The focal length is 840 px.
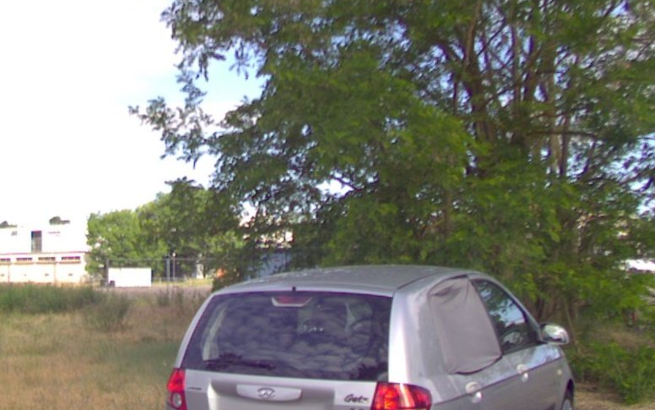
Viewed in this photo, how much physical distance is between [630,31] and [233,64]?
3.71m

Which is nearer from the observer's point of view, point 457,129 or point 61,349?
point 457,129

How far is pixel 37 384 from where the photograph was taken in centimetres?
975

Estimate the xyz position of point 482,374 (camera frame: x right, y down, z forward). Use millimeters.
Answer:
(752, 833, 4492)

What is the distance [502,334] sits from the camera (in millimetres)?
5090

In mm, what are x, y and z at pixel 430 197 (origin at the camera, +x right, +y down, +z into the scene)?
(891, -60, 8069)

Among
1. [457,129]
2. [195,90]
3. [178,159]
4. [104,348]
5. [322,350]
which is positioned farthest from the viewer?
[104,348]

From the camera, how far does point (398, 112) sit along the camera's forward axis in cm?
837

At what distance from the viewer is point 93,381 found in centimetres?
981

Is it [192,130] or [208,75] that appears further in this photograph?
[192,130]

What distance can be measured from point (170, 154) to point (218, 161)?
759mm

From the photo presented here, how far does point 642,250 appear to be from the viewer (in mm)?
16146

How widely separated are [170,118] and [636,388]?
21.0 feet

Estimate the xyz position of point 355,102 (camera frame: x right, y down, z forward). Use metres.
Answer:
(0.21, -0.86, 7.68)

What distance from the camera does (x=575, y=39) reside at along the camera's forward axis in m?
8.18

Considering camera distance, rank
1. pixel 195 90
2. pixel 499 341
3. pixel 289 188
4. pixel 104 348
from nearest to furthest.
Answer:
pixel 499 341 → pixel 289 188 → pixel 195 90 → pixel 104 348

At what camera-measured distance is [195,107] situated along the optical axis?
38.5ft

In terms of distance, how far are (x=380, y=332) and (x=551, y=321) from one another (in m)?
1.52

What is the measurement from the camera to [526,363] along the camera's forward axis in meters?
5.20

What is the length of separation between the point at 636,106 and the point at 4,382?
7402 mm

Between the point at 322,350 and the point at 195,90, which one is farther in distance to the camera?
the point at 195,90

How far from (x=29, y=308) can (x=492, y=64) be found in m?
15.8

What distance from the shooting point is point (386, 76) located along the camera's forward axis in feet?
27.4
